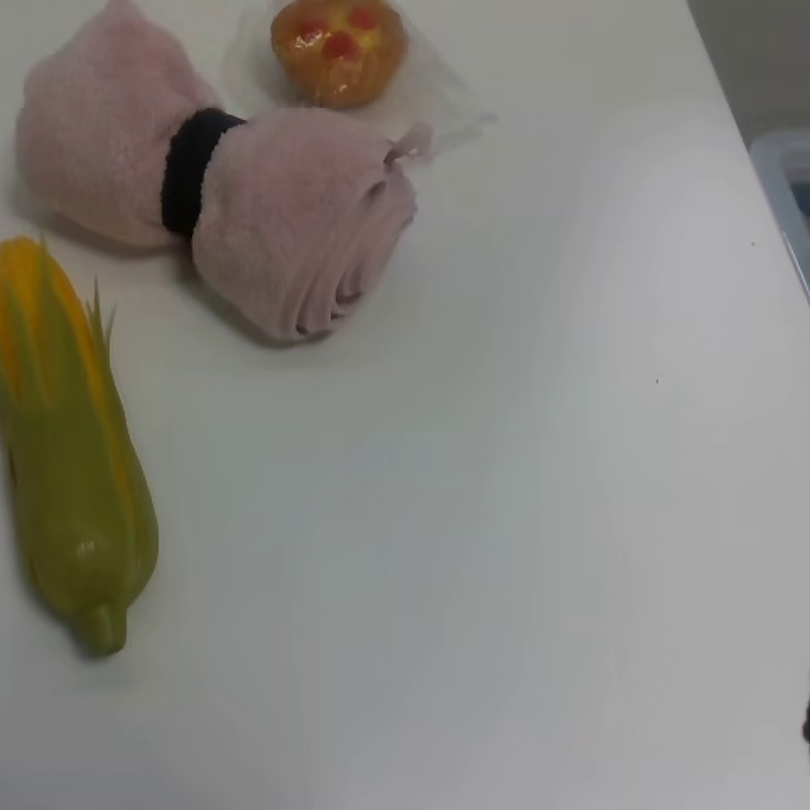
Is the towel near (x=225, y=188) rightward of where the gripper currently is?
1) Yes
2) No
2
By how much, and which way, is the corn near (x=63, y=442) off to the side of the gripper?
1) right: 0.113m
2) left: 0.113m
2
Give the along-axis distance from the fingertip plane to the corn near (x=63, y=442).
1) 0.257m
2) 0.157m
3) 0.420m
1
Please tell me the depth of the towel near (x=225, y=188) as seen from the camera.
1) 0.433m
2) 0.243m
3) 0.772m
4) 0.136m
1
